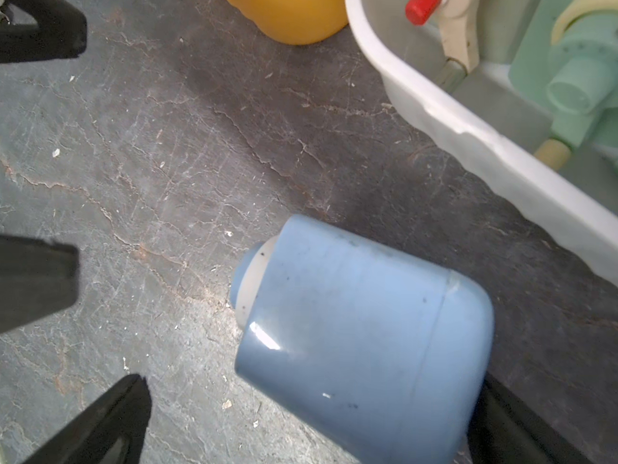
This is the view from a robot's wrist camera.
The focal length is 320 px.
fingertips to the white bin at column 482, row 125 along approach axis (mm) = 36
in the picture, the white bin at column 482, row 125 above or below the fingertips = above
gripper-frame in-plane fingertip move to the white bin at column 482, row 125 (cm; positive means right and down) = [5.4, -6.8]
